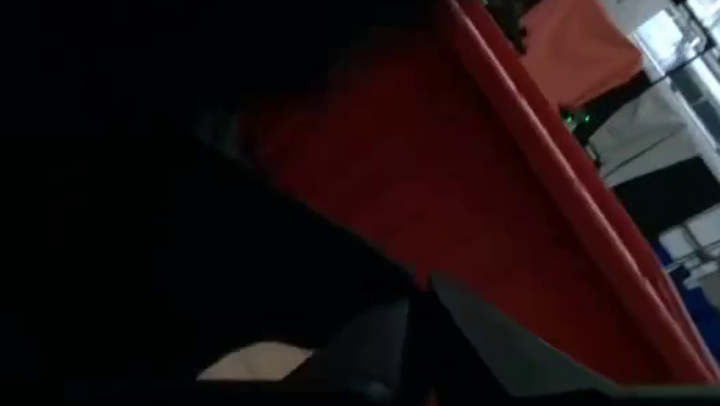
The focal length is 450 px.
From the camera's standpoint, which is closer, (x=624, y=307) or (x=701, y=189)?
(x=624, y=307)

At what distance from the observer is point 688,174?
389.2 cm

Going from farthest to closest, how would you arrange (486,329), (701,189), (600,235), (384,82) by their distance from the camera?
1. (701,189)
2. (384,82)
3. (600,235)
4. (486,329)

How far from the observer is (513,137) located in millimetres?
273

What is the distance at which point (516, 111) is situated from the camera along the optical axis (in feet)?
0.872

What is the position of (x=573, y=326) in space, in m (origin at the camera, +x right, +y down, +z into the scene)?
(0.135, 0.078, 0.276)

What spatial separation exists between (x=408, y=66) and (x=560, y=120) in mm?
411

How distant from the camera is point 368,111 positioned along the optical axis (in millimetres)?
324

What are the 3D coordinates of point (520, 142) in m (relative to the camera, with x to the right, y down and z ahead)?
(0.097, -0.036, 0.267)

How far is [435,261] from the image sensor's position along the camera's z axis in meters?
0.317

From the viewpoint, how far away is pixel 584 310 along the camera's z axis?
0.271m

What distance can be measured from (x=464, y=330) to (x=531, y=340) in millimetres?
12

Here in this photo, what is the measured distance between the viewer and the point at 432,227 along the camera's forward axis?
1.028ft

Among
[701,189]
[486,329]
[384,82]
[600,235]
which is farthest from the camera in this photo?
[701,189]

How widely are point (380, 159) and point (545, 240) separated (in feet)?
0.414

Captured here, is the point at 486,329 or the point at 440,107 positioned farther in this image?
the point at 440,107

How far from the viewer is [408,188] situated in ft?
1.043

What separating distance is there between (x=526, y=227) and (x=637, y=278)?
6.8 cm

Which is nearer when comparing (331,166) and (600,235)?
(600,235)

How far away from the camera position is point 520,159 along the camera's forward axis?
10.80 inches

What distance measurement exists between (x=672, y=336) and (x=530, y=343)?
0.772 feet

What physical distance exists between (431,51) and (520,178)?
10.1cm

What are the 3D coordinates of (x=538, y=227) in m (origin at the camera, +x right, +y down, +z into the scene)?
(0.112, 0.015, 0.276)
